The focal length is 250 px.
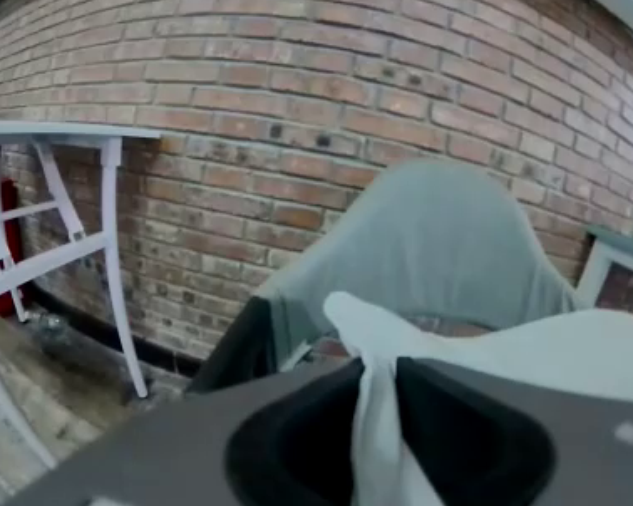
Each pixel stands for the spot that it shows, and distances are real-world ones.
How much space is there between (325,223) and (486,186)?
35.6 centimetres

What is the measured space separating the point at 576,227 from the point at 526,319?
45.2cm

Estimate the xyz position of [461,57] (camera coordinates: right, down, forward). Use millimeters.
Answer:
(306, -448, 414)

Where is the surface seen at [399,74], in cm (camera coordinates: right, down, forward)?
(16.5, -39.3, 45.5)

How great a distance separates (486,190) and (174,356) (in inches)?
39.32

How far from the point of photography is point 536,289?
0.32 m

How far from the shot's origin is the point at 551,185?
46.0cm

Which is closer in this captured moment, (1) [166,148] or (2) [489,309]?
(2) [489,309]

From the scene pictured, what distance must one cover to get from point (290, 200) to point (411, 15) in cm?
51.4

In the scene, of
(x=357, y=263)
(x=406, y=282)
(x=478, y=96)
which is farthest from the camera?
(x=478, y=96)

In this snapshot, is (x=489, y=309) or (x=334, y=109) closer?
(x=489, y=309)

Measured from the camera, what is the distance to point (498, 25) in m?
0.36

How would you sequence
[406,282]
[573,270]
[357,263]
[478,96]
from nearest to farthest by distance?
[357,263]
[406,282]
[478,96]
[573,270]

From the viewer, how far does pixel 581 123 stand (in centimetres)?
38.7

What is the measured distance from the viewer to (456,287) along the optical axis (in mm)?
377

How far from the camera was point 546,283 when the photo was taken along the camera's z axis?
30.3 cm

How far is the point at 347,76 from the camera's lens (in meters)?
0.48

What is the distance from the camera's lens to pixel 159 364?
0.83m

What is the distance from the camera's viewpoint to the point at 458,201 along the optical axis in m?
0.35

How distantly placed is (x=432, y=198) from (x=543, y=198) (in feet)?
1.38

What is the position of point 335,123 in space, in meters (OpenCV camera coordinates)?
(0.034, -0.284, 0.513)

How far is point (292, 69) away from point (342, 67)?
0.366 ft

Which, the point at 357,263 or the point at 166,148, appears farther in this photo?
the point at 166,148
